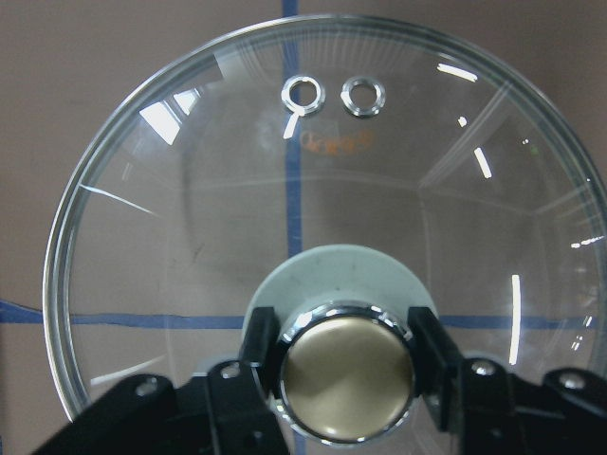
nearer the camera, pixel <65, 246> or pixel <74, 117>: Pixel <65, 246>
depth at pixel <508, 283>: 31cm
pixel <267, 171> distance from viewpoint: 30cm
pixel <70, 353> observed depth: 20cm
distance from camera to pixel <401, 173>: 29cm
spatial distance pixel <74, 117> to pixel <508, 283>: 32cm
